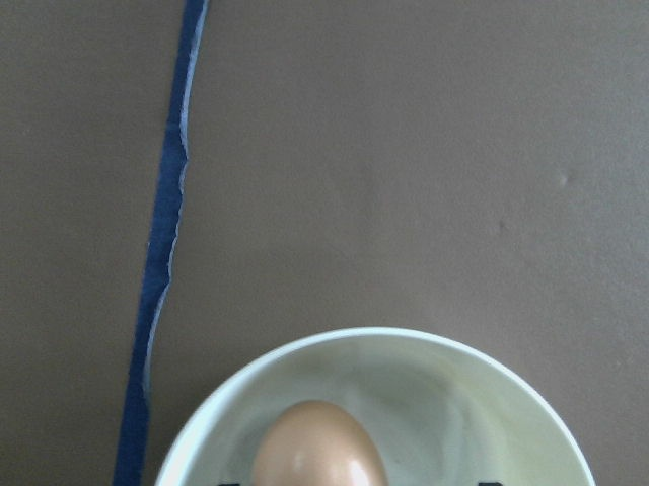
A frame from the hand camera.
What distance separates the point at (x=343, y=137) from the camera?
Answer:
17.3 cm
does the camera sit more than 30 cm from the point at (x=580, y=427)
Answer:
no
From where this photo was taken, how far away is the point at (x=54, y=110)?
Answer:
17.2 cm
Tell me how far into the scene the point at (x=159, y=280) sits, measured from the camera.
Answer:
17.2 cm
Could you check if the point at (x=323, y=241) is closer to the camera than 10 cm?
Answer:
no
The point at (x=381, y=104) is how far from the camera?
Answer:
17.3 cm
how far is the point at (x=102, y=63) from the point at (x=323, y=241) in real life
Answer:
10.4 cm
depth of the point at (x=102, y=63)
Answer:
17.3 cm
